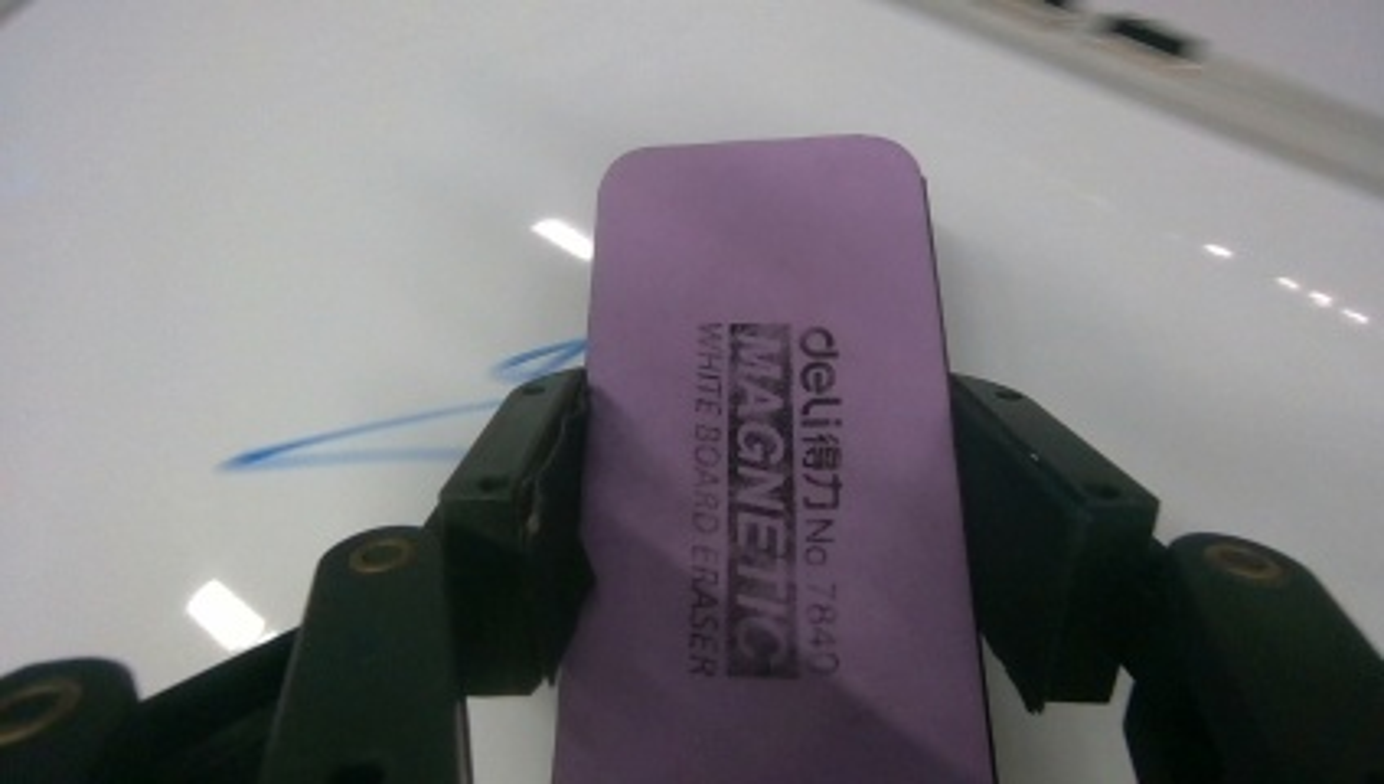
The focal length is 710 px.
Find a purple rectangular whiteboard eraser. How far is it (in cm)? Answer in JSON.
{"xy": [771, 661], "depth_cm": 7.6}
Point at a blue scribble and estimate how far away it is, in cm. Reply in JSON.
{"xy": [292, 449], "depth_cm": 13.0}
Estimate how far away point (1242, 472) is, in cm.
11.6
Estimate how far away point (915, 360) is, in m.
0.09
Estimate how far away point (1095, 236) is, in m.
0.13
